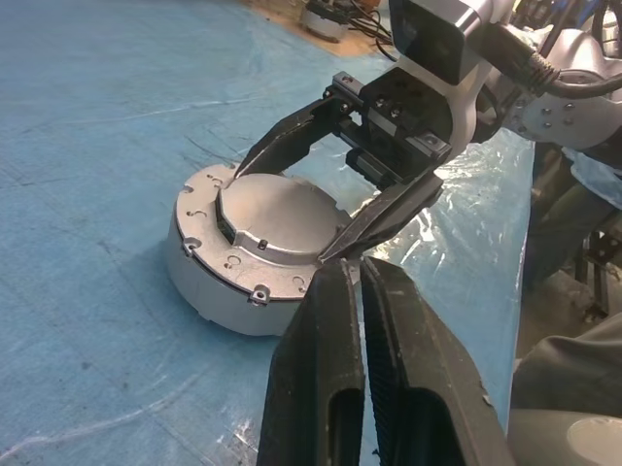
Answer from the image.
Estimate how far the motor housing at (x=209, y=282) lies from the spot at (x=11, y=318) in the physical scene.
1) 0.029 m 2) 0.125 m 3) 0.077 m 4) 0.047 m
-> 3
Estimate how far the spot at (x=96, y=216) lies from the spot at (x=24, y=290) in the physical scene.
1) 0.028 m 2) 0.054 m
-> 2
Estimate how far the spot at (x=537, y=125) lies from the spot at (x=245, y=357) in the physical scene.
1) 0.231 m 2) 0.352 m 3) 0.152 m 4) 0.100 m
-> 1
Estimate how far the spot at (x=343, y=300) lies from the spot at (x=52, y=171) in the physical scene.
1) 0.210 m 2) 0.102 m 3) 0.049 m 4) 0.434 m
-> 1
